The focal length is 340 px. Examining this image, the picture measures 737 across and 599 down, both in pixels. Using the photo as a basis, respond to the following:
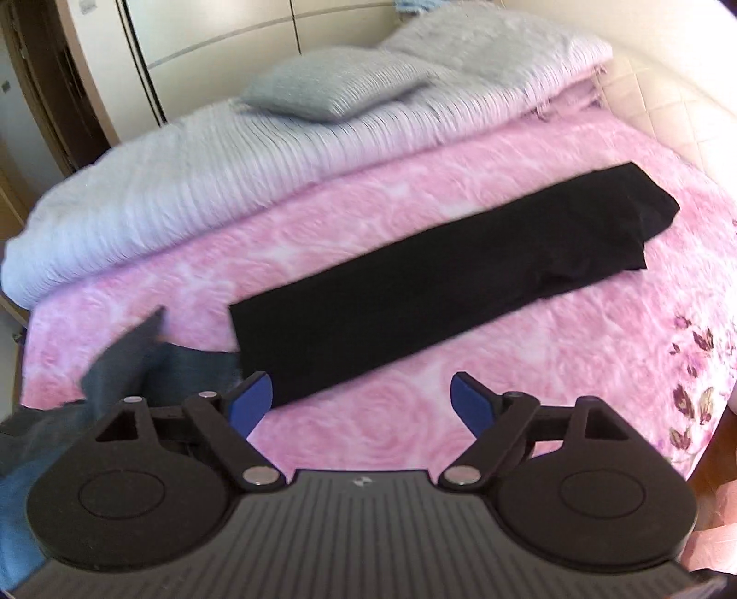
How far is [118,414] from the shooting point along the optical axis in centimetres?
7.5

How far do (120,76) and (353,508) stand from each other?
1.948 meters

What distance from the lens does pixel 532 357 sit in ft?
1.376

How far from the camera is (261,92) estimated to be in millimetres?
706

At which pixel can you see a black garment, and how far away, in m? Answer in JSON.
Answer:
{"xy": [438, 286], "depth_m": 0.497}

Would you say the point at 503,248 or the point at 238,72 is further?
the point at 238,72

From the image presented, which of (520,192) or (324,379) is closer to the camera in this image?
(324,379)

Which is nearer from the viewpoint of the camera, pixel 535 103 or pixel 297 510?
pixel 297 510

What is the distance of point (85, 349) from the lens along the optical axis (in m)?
0.491

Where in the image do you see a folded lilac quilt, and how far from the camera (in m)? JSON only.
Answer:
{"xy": [207, 184], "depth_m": 0.573}

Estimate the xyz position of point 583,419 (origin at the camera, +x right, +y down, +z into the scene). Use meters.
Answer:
(0.059, 0.032, 0.075)

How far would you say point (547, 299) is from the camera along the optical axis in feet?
1.544

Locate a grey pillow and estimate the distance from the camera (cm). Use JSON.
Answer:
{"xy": [332, 87], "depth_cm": 62.2}

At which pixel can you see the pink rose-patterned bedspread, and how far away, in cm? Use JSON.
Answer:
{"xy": [392, 437], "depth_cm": 38.3}

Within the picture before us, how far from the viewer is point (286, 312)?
49.9 centimetres

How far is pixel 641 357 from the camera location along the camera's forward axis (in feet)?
1.260

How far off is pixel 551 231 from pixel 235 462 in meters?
0.606

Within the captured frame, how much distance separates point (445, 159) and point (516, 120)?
35.7 cm

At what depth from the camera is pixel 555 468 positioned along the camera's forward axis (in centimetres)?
5.8

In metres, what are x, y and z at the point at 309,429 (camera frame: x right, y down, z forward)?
(-0.068, 0.157, 0.398)

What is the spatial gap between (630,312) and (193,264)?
0.777 metres
